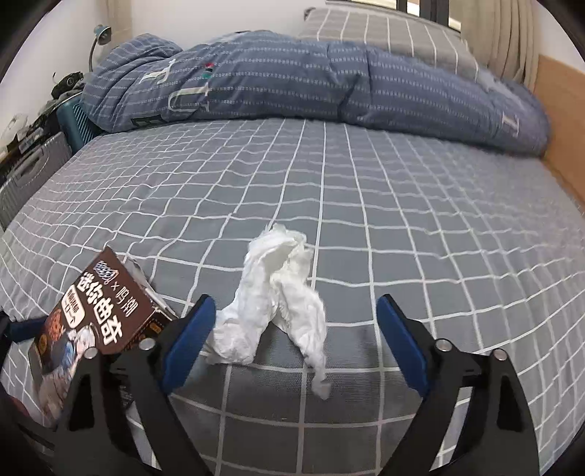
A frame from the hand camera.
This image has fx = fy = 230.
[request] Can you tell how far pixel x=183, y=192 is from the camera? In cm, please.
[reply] Pixel x=183, y=192 sits about 27.8 cm away.
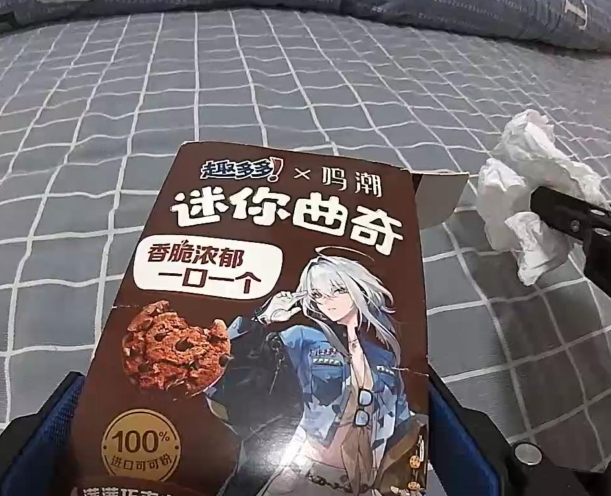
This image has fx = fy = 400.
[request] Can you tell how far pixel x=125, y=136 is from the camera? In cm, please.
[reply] Pixel x=125, y=136 sits about 26.8 cm away.
